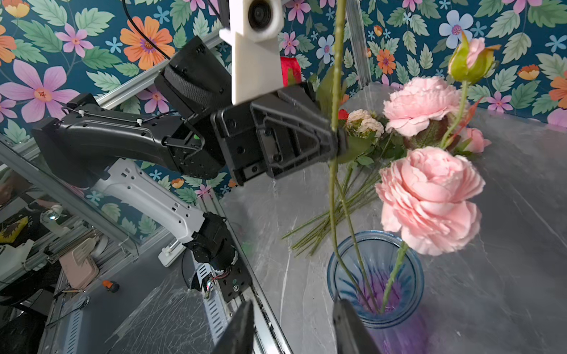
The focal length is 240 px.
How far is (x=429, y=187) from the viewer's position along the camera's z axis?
0.532 ft

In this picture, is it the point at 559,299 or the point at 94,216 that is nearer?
the point at 559,299

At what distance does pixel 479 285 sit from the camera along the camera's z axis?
393mm

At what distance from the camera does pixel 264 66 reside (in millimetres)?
197

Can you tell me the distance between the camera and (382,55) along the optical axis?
85.6 centimetres

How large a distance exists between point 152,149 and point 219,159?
0.097 meters

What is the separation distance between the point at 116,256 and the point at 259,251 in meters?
0.553

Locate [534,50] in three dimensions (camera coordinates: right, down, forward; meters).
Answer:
(0.541, -0.256, 0.496)

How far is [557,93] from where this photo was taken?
500 mm

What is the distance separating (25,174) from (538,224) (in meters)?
1.105

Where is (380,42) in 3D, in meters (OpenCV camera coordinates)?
(0.342, -0.440, 0.830)

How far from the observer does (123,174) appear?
45.2 cm

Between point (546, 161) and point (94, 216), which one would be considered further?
point (94, 216)

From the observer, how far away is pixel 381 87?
90.2 centimetres

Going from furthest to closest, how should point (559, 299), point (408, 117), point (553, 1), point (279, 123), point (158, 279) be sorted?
point (158, 279), point (553, 1), point (559, 299), point (408, 117), point (279, 123)

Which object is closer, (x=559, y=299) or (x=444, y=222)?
(x=444, y=222)

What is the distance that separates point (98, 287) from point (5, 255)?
578 millimetres

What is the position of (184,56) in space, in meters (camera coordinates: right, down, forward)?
(-0.097, -0.111, 0.241)

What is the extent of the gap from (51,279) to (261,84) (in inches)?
60.88

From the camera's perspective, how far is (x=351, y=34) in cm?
88.2

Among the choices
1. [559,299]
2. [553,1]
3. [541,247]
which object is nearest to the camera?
[559,299]

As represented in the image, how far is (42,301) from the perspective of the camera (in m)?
1.236

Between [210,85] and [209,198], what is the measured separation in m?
0.644
